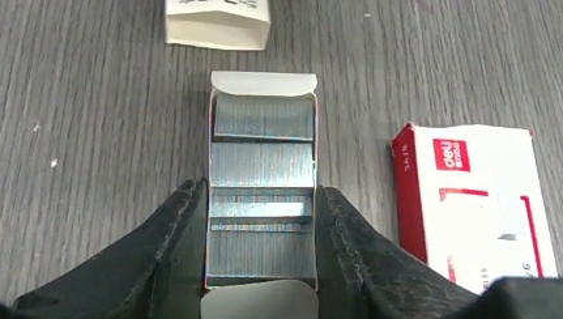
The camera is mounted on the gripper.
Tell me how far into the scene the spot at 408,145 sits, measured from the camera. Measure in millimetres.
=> 161 millimetres from the camera.
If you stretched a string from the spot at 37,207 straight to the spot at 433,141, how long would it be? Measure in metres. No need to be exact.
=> 0.11 metres
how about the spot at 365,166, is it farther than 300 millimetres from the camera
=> nope
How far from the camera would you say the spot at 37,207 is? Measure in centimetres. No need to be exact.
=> That's 14 centimetres.
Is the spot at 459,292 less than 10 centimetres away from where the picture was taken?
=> yep
